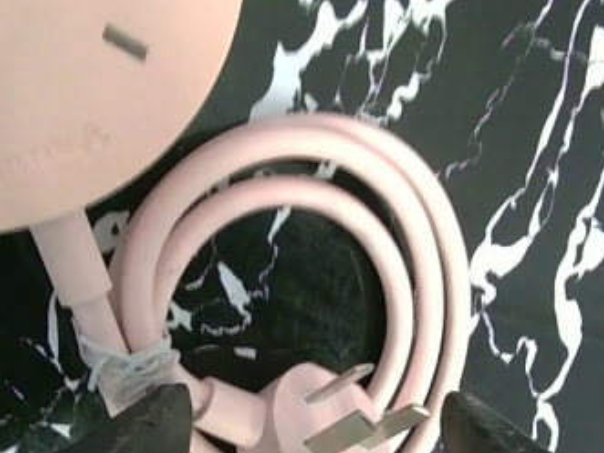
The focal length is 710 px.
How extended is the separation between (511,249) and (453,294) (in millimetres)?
34

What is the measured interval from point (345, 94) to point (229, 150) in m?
0.040

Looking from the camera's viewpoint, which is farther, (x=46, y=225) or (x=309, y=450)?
(x=309, y=450)

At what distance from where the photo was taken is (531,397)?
0.764 feet

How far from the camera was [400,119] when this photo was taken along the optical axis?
0.625ft

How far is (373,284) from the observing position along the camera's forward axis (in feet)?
0.631

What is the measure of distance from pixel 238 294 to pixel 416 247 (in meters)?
0.049

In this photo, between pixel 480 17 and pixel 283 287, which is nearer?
pixel 283 287

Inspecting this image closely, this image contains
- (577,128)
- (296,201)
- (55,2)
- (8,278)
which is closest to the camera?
(55,2)

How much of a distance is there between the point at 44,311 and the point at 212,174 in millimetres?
45

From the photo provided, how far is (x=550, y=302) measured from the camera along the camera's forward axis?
0.231m

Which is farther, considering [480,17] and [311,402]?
[480,17]

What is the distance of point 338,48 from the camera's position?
0.178 m

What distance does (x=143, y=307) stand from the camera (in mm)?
146

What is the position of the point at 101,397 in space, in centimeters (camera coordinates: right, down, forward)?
(-4.4, 3.8, 15.5)

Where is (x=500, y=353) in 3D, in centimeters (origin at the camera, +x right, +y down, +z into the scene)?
(6.3, 4.0, 22.2)

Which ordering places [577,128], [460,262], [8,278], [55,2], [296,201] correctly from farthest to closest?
1. [577,128]
2. [460,262]
3. [296,201]
4. [8,278]
5. [55,2]

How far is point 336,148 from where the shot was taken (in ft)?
0.552

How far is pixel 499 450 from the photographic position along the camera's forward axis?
10.1 cm

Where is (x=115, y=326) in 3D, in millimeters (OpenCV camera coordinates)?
(-37, 20, 142)

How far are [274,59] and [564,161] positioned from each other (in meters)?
0.108

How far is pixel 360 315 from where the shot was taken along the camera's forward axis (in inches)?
7.52

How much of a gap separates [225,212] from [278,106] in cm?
3.0
